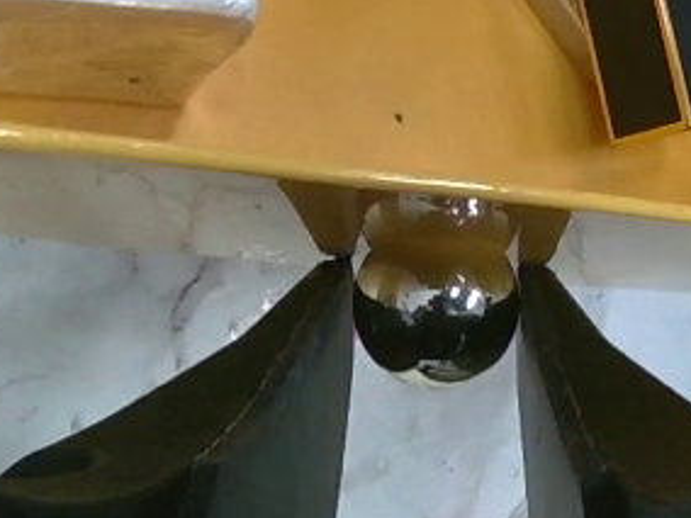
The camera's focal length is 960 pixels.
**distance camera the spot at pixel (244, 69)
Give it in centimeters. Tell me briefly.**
It's about 16.4 centimetres away.

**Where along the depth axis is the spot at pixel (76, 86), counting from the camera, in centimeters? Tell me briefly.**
14.4 centimetres or so.

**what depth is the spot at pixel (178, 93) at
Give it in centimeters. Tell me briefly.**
Roughly 14.9 centimetres from the viewpoint.

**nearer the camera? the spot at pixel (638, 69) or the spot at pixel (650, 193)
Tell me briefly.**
The spot at pixel (638, 69) is closest.

